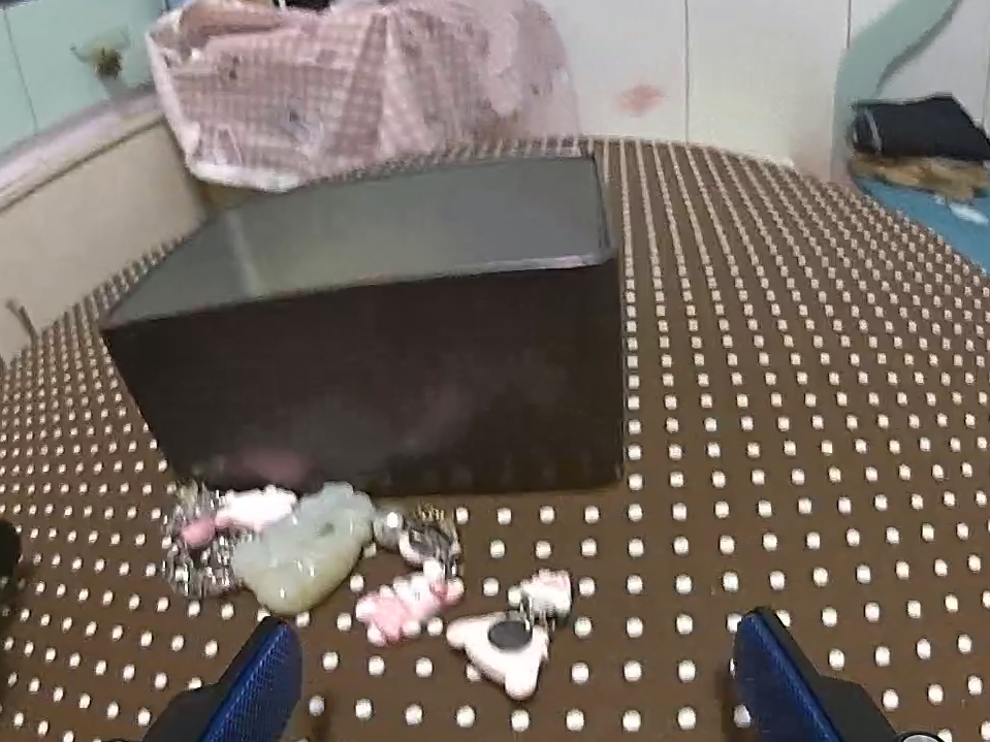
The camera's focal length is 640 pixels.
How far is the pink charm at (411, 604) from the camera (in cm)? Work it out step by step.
Actual size ~ 2.5 cm
Opposite edges: (368, 628), (457, 580)
Size in pixels = sqrt((457 - 368)**2 + (628 - 580)**2) = 101 px
Depth = focal length * actual size / size in pixels = 640 * 2.5 / 101 = 15.8 cm
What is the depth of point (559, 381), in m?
0.15
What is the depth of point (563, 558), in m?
0.16
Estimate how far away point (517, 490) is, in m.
0.18
